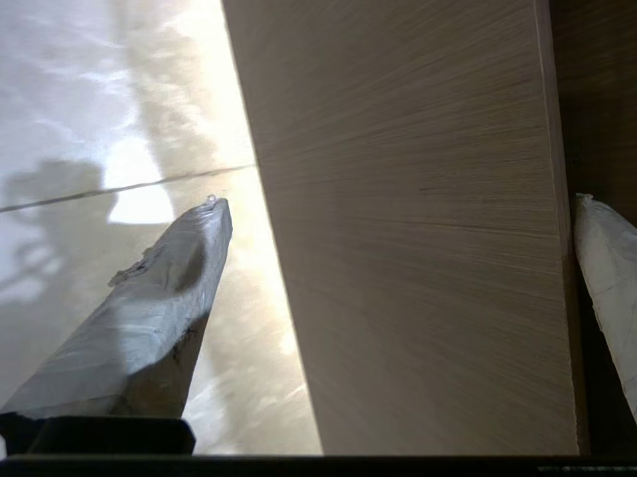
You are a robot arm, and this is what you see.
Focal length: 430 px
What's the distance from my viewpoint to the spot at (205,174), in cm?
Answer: I'd say 53.0 cm.
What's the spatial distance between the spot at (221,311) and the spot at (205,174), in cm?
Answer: 17.0 cm or so.
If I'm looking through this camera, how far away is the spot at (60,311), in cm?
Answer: 47.2 cm, roughly.
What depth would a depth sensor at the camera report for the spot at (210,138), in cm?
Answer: Roughly 52.7 cm from the viewpoint.
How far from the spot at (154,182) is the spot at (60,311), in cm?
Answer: That's roughly 16.6 cm.
